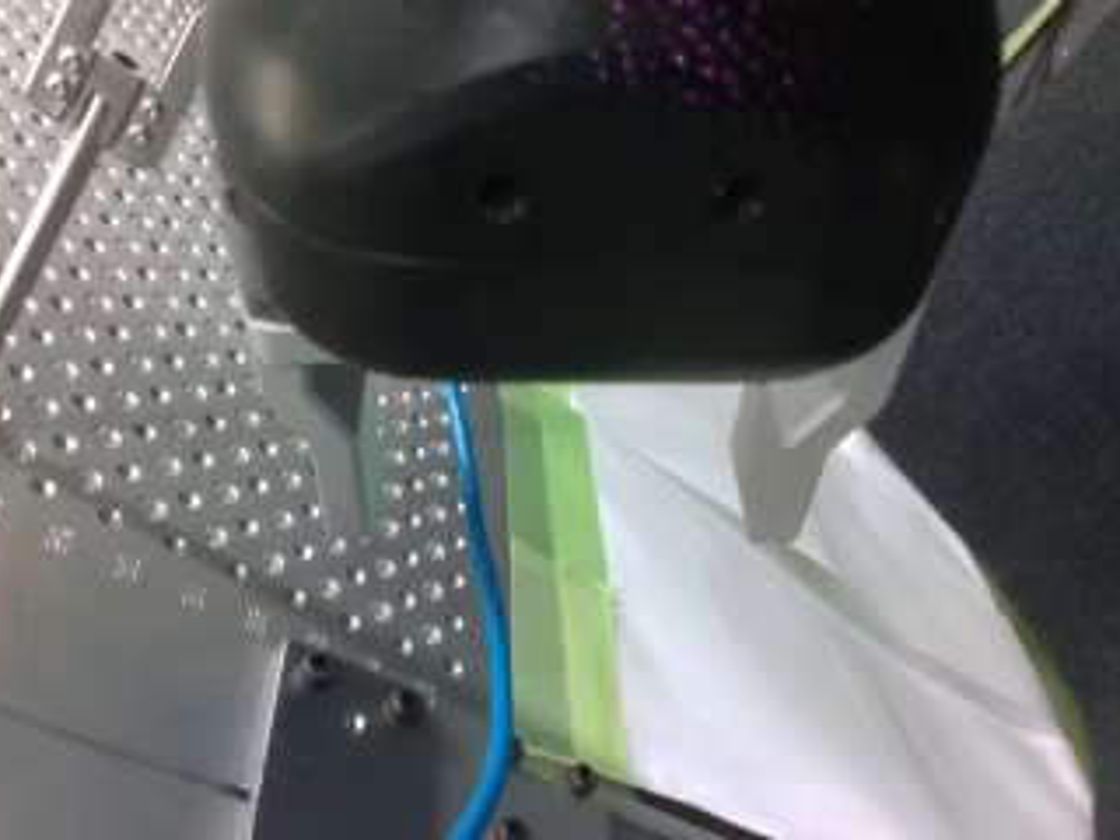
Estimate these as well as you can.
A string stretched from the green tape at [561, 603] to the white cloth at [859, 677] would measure 22 centimetres.
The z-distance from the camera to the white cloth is 54 centimetres.
